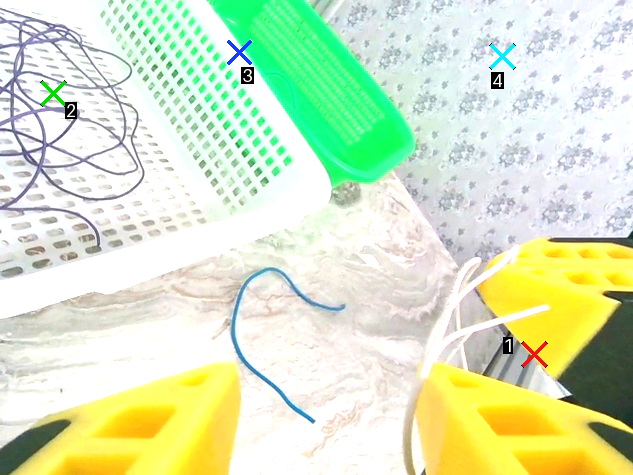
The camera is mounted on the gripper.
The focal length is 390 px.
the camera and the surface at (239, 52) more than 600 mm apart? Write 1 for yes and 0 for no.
0
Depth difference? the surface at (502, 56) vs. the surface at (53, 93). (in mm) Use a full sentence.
Seen from the camera, the surface at (502, 56) lies further off than the surface at (53, 93) by about 318 mm.
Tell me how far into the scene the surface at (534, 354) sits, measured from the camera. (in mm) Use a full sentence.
Along the camera's viewing axis, the surface at (534, 354) is 136 mm out.
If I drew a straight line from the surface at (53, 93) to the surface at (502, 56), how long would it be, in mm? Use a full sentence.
distance from the surface at (53, 93) to the surface at (502, 56) is roughly 629 mm
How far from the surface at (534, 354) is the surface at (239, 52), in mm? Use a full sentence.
Going straight from the surface at (239, 52) to the surface at (534, 354) covers 315 mm.
